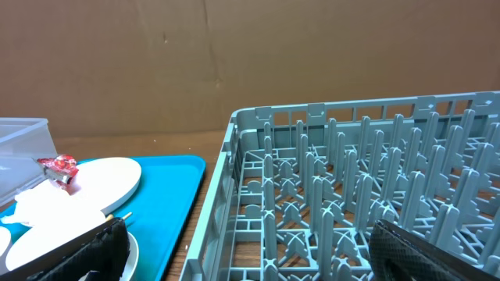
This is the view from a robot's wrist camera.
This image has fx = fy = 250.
Distance from the fingertips to the teal tray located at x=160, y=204: 345 mm.
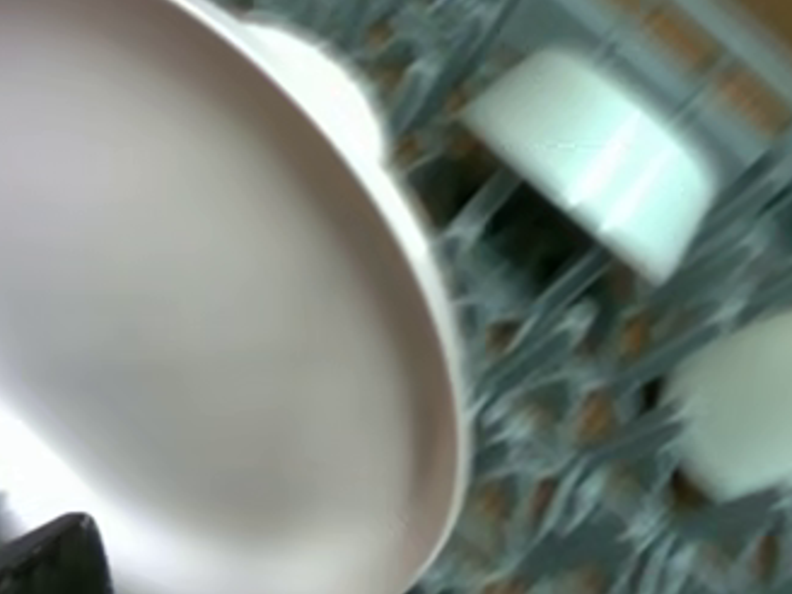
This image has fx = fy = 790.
Distance from the fingertips to the white plate located at x=165, y=404: 145 mm.
